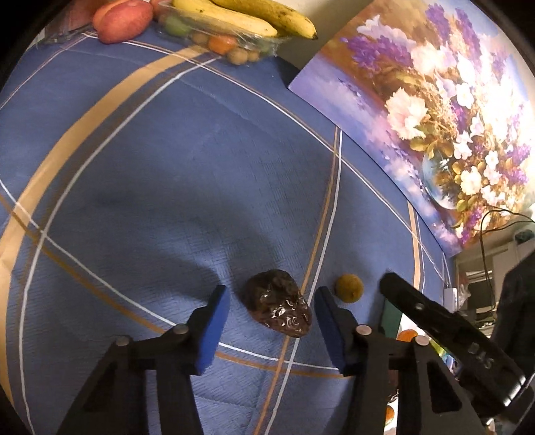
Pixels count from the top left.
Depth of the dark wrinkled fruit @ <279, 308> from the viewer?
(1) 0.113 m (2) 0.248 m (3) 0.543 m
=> (1) 0.113 m
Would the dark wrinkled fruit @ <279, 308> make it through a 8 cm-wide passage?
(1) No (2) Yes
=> (2) Yes
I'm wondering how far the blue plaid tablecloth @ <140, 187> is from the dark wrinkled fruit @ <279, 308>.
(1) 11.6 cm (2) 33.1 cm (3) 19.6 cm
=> (1) 11.6 cm
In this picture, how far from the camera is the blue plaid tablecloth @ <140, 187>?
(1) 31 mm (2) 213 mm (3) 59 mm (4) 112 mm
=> (4) 112 mm
